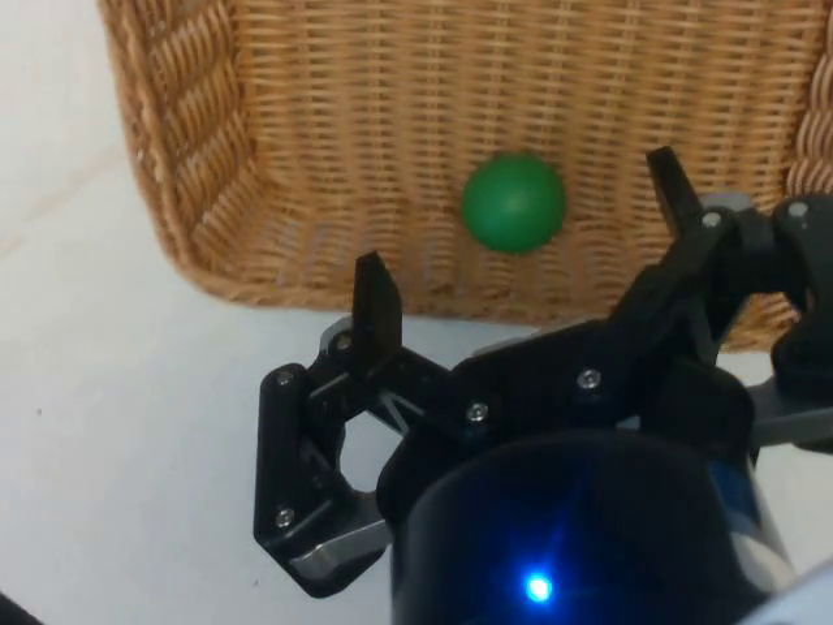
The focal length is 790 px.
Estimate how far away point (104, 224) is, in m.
0.402
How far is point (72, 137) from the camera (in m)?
0.378
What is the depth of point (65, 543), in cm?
54.2
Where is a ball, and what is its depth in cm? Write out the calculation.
Pixel: (513, 195)
Edge pixels: (462, 202), (565, 202)
Span in pixels = 565 − 462 = 103 px
True span ≈ 4.2 cm
Distance from the camera = focal length × true span / span in pixels = 790 × 4.2 / 103 = 32.2 cm
